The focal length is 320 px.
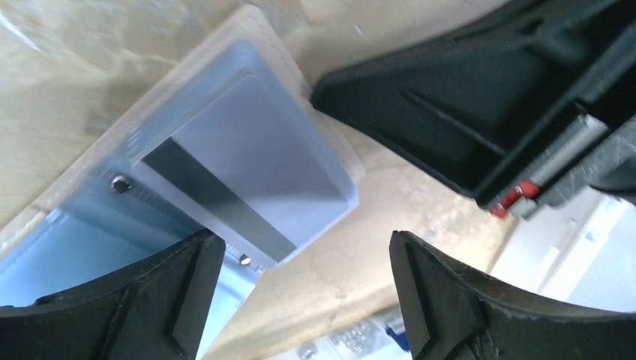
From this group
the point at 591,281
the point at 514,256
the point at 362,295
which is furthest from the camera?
the point at 591,281

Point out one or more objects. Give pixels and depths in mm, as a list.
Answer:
- credit card (256, 151): 126 mm

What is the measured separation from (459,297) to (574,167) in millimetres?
74

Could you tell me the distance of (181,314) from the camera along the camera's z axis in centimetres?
10.3

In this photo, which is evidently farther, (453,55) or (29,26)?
(453,55)

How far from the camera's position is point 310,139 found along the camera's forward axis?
13.8 cm

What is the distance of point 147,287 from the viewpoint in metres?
0.084

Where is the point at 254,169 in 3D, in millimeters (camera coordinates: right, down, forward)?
(-27, -5, 129)

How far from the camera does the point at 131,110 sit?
11.1cm

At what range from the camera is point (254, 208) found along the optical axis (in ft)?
0.450

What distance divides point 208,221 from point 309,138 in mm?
54

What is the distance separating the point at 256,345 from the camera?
0.679 feet

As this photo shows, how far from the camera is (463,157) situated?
0.137 m

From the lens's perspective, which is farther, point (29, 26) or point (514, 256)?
point (514, 256)

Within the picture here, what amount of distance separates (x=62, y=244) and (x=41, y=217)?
0.037ft

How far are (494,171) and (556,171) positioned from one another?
0.066 feet

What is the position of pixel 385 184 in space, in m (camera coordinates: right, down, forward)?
(0.041, 0.002, 0.207)

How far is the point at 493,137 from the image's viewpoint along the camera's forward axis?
12.6 cm
